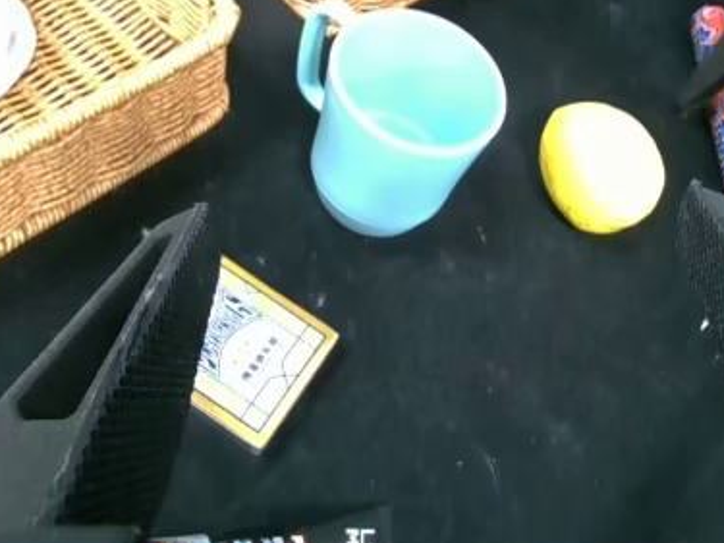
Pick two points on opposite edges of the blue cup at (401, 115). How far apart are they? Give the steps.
True size ≈ 10.8 cm
Edges: (401, 10), (401, 232)
Size in pixels = 232 - 10 = 222 px
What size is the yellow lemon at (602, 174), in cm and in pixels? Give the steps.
True size ≈ 7.2 cm
Edges: (602, 105), (602, 232)
Size in pixels = 232 - 105 = 127 px
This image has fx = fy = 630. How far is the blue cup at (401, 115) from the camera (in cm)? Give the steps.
Depth = focal length · true size / size in pixels = 630 · 10.8 / 222 = 30.6 cm
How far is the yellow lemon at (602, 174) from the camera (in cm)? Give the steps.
Depth = focal length · true size / size in pixels = 630 · 7.2 / 127 = 35.7 cm
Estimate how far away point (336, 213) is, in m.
0.325
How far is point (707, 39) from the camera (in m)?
0.453
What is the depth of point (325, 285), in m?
0.316
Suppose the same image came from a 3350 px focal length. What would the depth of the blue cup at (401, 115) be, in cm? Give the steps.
Depth = focal length · true size / size in pixels = 3350 · 10.8 / 222 = 163.0 cm
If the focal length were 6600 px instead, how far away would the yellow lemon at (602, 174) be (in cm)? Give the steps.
Depth = focal length · true size / size in pixels = 6600 · 7.2 / 127 = 374.2 cm
